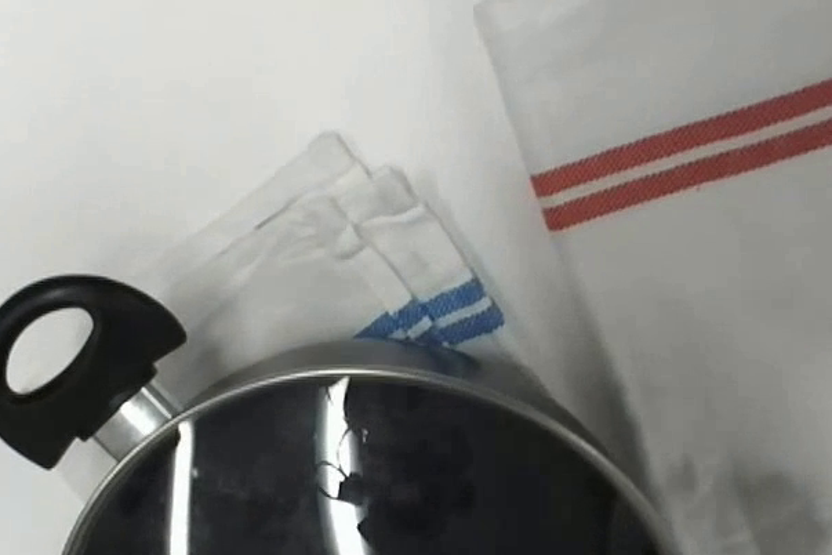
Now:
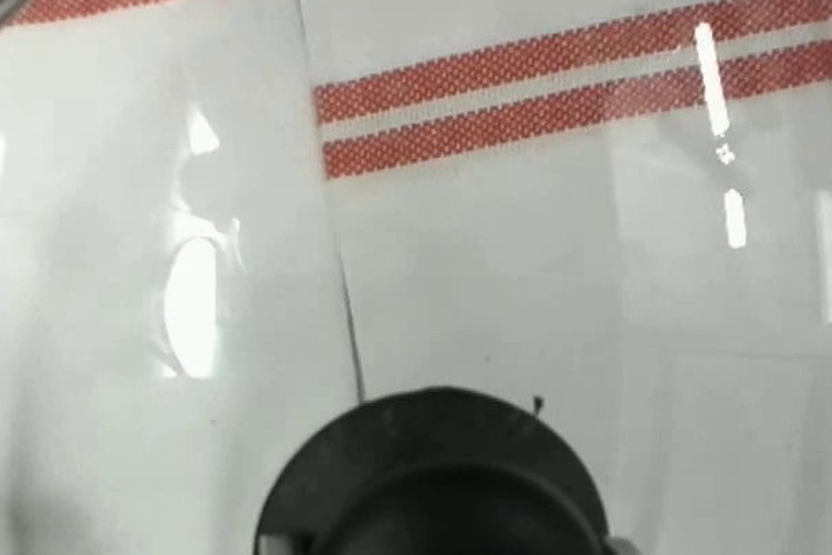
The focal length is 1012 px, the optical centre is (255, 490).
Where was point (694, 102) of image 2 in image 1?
out of view
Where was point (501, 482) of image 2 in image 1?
moved
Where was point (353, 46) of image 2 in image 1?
out of view
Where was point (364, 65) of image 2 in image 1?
out of view
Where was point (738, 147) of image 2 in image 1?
out of view
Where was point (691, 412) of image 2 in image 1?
out of view
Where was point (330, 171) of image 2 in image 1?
out of view
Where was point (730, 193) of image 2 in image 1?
out of view
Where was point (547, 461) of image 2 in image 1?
out of view
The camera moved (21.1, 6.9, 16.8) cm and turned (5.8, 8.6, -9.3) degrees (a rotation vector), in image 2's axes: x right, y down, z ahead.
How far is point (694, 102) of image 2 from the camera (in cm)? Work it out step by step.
Match in image 1: out of view, so can't triangulate
Depth ≈ 26.3 cm
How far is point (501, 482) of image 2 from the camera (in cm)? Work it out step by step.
Match in image 1: it moved, so can't triangulate
Depth ≈ 15.3 cm
